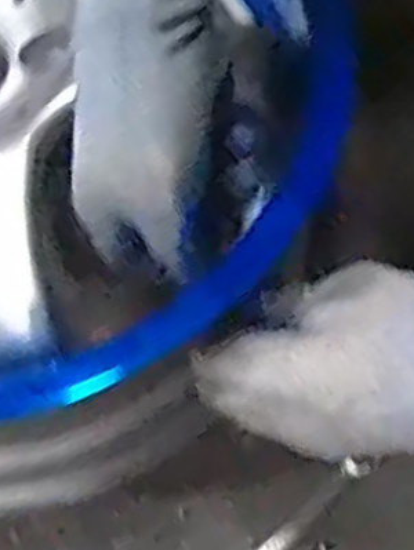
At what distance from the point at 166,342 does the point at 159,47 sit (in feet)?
0.397

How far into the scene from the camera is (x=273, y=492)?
550mm

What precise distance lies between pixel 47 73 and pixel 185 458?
23.5cm

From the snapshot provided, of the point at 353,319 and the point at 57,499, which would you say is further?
the point at 57,499

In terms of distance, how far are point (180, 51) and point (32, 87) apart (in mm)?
123

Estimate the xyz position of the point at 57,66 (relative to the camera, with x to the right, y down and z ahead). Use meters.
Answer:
(-0.076, -0.105, 0.473)

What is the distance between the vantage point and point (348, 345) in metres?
0.407

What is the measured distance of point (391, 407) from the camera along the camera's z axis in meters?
0.411

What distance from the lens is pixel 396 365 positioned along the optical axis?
0.404m

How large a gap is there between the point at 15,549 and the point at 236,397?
0.614 feet

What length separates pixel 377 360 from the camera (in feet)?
1.328

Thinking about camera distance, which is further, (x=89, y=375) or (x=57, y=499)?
(x=57, y=499)

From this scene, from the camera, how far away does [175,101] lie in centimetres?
37.8

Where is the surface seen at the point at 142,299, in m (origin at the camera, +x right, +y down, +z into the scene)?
(-0.040, 0.015, 0.587)

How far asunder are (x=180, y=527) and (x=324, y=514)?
0.268 ft

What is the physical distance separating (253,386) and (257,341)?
21mm

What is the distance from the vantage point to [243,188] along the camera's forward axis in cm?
43.7

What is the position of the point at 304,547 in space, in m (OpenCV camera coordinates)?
(0.054, 0.151, 0.539)

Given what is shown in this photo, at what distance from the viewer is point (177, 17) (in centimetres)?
37.3

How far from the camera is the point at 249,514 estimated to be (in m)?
0.546
